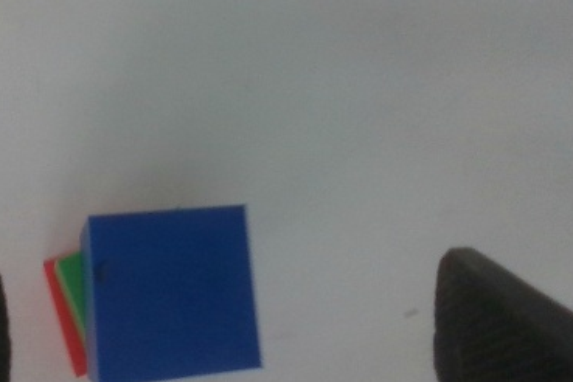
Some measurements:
Query: What is the forward (approach-axis) distance from the jaw tips to the blue cube? Give it in centimeters.
Result: 8.5
Query: Are the gripper and the blue cube aligned to within 4 centimeters? Reply YES or NO.
Result: NO
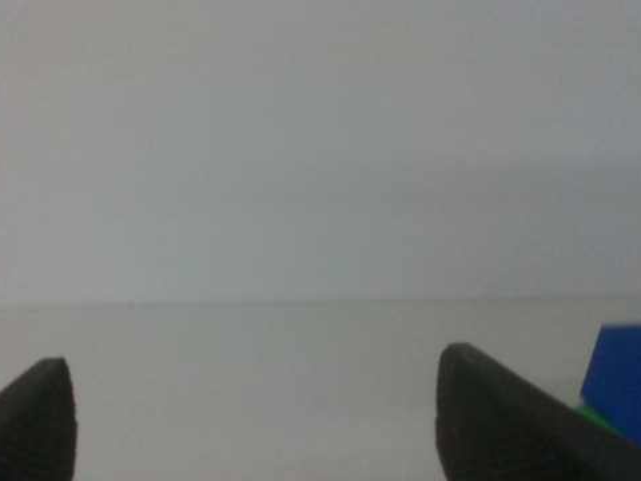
Query: What is the forward (approach-axis) distance from the jaw tips to the blue cube seen at <629, 400>? Give it in centimeters.
Result: 15.1
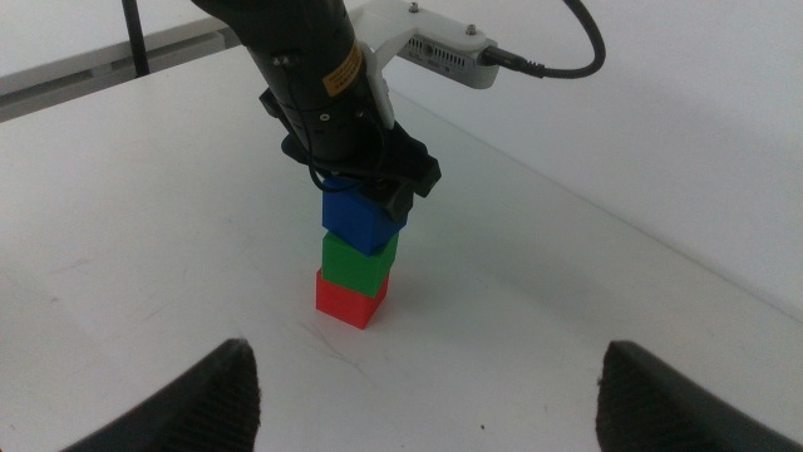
Query: What is the forward (approach-axis) distance from the jaw tips to the blue cube seen at <361, 220>? Give it in centimeters.
Result: 29.8
